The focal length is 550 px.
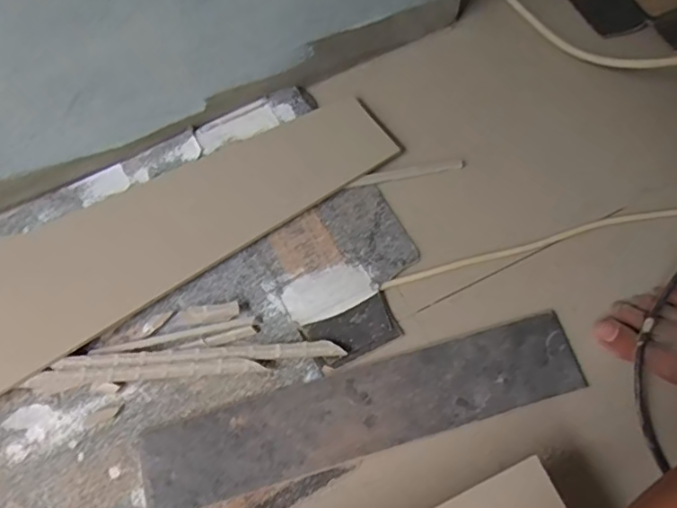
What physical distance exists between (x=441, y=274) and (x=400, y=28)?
0.277 metres

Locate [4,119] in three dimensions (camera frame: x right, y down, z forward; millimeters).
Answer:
(-289, -116, 486)

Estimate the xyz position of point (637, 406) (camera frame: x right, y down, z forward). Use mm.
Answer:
(265, 135, 480)

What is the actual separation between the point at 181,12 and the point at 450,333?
14.73 inches

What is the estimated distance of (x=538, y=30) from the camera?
24.89 inches

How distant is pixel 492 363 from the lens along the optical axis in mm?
504

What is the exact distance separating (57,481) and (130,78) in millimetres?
361

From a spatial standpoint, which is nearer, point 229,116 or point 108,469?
point 108,469

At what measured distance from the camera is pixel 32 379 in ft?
1.671

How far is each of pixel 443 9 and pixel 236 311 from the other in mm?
405

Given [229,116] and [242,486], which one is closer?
[242,486]

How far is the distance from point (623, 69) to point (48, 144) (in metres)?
0.606

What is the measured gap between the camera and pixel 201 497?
0.469m

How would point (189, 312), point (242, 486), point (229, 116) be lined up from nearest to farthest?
1. point (242, 486)
2. point (189, 312)
3. point (229, 116)

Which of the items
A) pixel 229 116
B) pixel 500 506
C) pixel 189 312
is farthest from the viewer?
pixel 229 116

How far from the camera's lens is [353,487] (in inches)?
18.60

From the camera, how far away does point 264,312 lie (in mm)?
533

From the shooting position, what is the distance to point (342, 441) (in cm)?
48.1

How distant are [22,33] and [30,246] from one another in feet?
1.733

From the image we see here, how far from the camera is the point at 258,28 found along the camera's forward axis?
1.736ft

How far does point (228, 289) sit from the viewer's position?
0.543 m

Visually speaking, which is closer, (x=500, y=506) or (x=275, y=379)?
(x=500, y=506)

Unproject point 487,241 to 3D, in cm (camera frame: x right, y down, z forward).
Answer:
(20.6, -1.7, 75.4)
